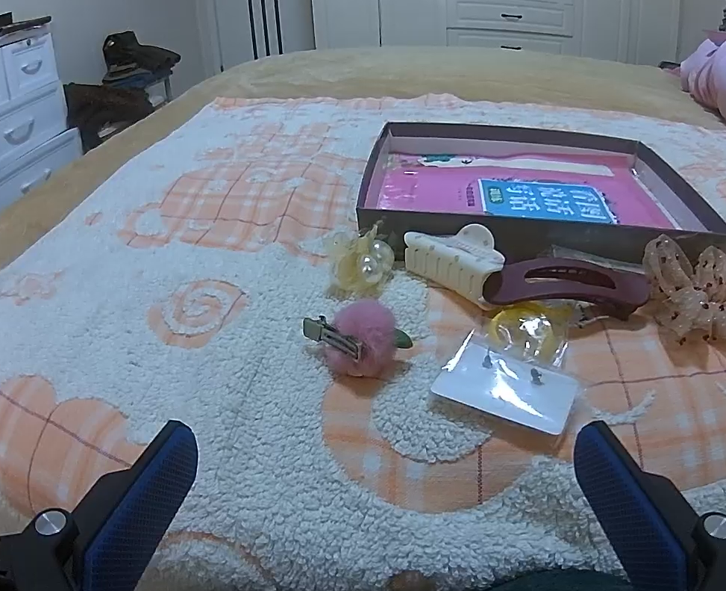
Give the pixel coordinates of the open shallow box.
<644, 184>
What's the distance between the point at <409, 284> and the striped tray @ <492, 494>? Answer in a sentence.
I can't find the striped tray in this picture.
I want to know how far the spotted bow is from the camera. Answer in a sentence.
The camera is 22.3 centimetres from the spotted bow.
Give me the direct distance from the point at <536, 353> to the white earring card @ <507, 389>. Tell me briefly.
4.3 centimetres or so.
